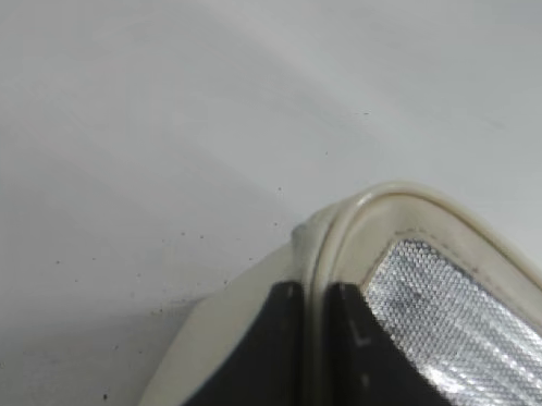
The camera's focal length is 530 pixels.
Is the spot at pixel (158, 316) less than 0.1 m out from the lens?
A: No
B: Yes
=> A: No
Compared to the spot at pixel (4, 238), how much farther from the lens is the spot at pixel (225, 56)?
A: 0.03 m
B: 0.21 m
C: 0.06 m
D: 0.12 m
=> C: 0.06 m
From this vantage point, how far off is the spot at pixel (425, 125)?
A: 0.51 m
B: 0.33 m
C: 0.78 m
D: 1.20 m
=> B: 0.33 m
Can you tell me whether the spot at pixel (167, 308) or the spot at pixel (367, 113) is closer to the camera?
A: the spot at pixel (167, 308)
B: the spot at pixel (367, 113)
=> A: the spot at pixel (167, 308)
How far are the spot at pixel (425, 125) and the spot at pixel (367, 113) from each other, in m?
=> 0.04 m
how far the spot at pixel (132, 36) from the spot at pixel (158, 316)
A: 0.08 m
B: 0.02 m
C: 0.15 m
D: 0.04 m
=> C: 0.15 m
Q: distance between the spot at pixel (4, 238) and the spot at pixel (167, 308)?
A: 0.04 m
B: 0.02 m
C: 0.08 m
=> C: 0.08 m
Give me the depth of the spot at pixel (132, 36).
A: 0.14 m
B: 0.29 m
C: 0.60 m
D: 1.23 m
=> B: 0.29 m
